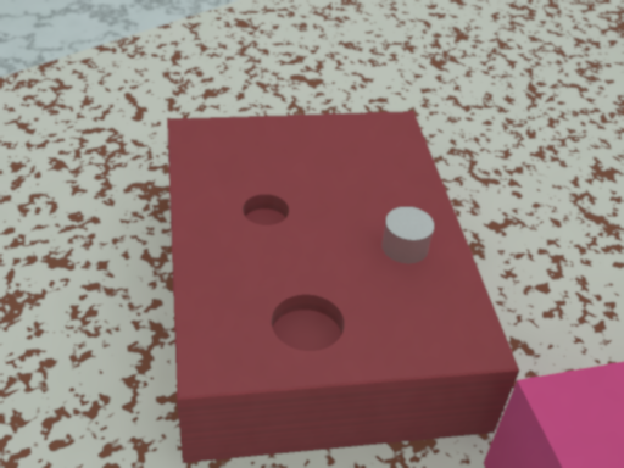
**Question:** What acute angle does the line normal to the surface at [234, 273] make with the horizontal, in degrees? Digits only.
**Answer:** 90

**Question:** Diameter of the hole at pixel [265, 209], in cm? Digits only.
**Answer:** 1.5

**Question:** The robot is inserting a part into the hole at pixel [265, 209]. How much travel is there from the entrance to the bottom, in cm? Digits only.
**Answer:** 0.6

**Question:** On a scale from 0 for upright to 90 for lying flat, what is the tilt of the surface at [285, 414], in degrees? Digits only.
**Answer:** 0

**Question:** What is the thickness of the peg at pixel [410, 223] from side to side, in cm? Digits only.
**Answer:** 1.4

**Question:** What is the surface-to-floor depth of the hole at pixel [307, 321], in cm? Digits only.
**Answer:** 0.7

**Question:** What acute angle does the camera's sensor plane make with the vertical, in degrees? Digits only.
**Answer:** 44

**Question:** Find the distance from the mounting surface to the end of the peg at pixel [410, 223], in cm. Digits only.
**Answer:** 1.0

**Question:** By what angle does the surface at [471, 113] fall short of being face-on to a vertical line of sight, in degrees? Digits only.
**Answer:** 0

